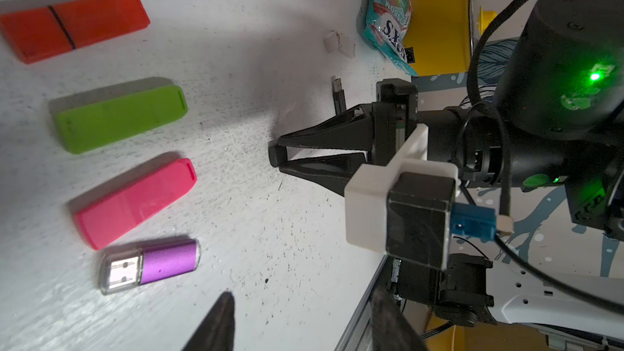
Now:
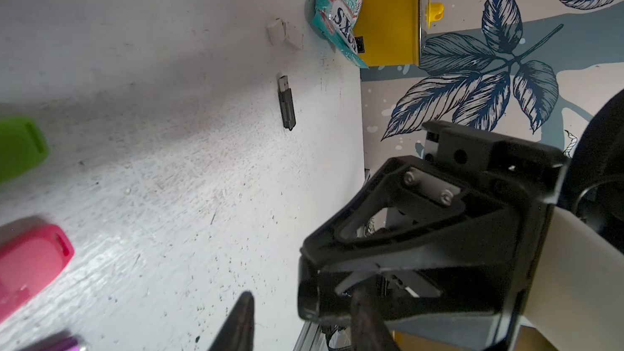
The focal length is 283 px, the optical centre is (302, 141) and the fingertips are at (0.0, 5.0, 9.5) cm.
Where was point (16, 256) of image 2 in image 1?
[170, 171]
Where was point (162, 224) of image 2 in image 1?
[245, 180]
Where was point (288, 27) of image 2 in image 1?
[342, 38]
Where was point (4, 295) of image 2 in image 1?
[163, 193]
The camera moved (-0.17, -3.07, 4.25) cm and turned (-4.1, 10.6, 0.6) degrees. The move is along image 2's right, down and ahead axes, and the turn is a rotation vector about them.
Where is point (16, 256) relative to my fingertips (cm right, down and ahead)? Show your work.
Match in image 1: (170, 171)
Lens distortion: small
Without the rotation = (170, 171) rotated by (4.1, -10.6, -0.6) degrees = (101, 155)
Parallax in y = 155 - 256 = -101 px
Pixels from centre = 155 - 141 = 14 px
Depth = (focal length * move down - pixels from centre * move ahead) / parallax = (283 * (-3.07) - 14 * 4.25) / (-101) = (-868.81 - 59.5) / (-101) = -928.31 / (-101) = 9.2 cm
Right of the camera: about -9.3 cm
Down from the camera: about 3.5 cm
From the fingertips = (right, down, depth) - fingertips = (-9.3, 3.5, 9.2) - (0.0, 5.0, 9.5) = (-9.3, -1.5, -0.3) cm
Between the fingers? no
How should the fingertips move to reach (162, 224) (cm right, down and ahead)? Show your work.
Match in image 1: (245, 180)
Lens distortion: small
Without the rotation = (245, 180) rotated by (4.1, -10.6, -0.6) degrees = (189, 162)
Parallax in y = 162 - 224 = -62 px
Pixels from centre = 162 - 141 = 21 px
Depth = (focal length * move down - pixels from centre * move ahead) / parallax = (283 * (-3.07) - 21 * 4.25) / (-62) = (-868.81 - 89.25) / (-62) = -958.06 / (-62) = 15.5 cm
Right of the camera: about -7.6 cm
Down from the camera: about 4.3 cm
From the fingertips = (right, down, depth) - fingertips = (-7.6, 4.3, 15.5) - (0.0, 5.0, 9.5) = (-7.6, -0.7, 6.0) cm
Between the fingers? no
